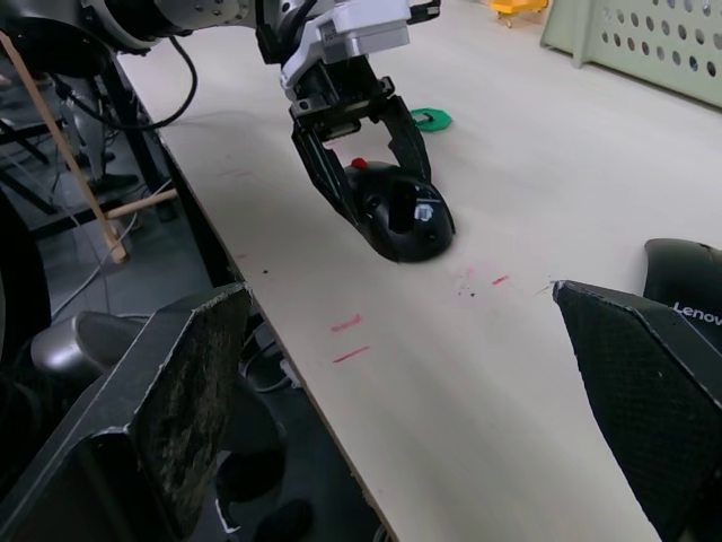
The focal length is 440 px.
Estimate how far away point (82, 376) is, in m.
0.37
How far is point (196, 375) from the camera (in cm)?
7.3
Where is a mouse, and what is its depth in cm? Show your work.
Position in the image: (407, 220)
Edges: (360, 215), (443, 199)
Size in the image = sqrt((443 - 360)^2 + (215 - 199)^2) = 85 px
True size: about 5.6 cm
Depth = focal length * true size / size in the image = 440 * 5.6 / 85 = 29.0 cm
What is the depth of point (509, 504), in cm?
17.7
